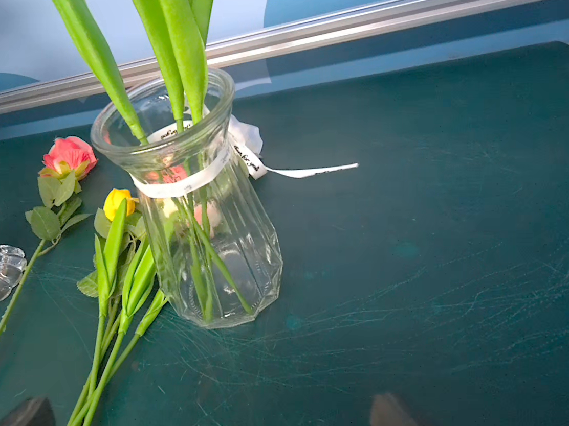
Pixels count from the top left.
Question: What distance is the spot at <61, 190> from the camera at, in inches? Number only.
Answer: 17.0

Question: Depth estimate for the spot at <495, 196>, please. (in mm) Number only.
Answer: 375

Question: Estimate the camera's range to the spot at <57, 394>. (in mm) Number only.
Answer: 264

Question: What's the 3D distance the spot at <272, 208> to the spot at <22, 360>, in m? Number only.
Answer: 0.300

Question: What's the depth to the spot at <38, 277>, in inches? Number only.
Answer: 14.1

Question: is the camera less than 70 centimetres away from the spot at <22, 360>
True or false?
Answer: True.

